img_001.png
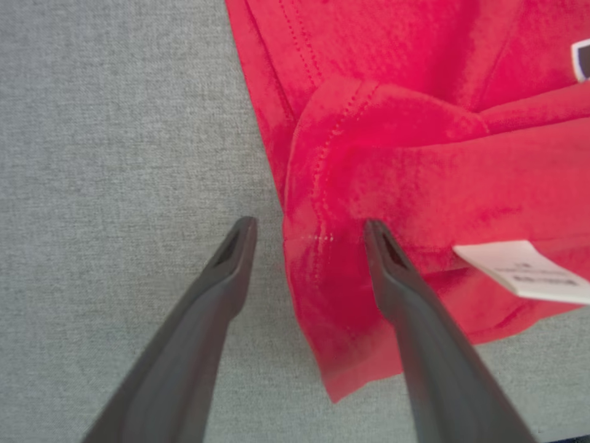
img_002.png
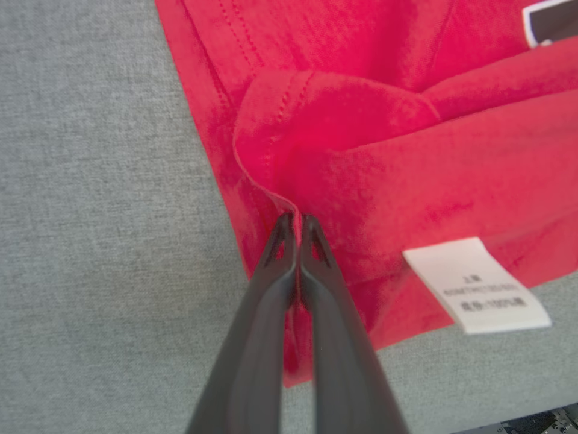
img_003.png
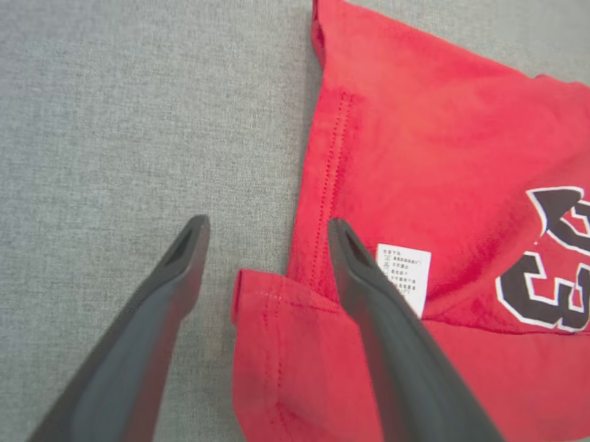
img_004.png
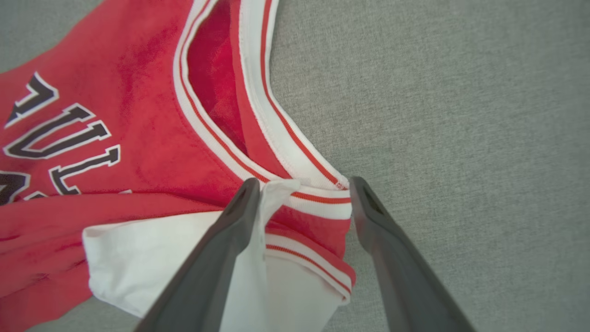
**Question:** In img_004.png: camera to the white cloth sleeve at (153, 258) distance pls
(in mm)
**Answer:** It's 128 millimeters away.

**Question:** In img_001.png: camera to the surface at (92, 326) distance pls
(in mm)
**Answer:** Roughly 140 millimeters from the viewpoint.

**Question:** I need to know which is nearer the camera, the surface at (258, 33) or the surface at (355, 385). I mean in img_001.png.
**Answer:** The surface at (258, 33), I think.

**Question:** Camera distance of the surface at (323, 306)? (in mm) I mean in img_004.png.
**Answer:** Its depth is about 115 millimeters.

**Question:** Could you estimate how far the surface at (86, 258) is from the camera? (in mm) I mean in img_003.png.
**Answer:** About 125 millimeters.

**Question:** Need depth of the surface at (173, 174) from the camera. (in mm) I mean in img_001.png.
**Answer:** Roughly 129 millimeters from the viewpoint.

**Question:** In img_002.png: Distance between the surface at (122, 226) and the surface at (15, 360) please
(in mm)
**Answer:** Just about 83 millimeters.

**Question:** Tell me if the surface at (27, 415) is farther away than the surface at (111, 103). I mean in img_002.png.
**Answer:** Yes

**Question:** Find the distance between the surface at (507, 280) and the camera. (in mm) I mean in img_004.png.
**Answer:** Around 149 millimeters.

